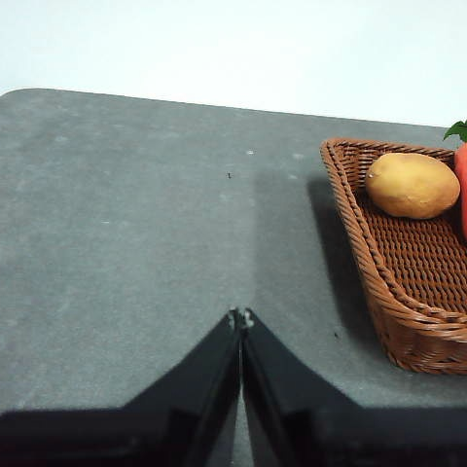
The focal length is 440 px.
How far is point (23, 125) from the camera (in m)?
0.565
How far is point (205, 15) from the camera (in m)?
0.661
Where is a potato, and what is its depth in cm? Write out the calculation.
Pixel: (412, 185)
Edge pixels: (366, 185), (459, 185)
Apparent size = 459 - 366 = 93 px
True size ≈ 8.5 cm
Depth = focal length · true size / apparent size = 440 · 8.5 / 93 = 40.2 cm
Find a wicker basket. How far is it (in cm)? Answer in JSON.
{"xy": [424, 325], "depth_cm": 23.3}
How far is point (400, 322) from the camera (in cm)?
24.1
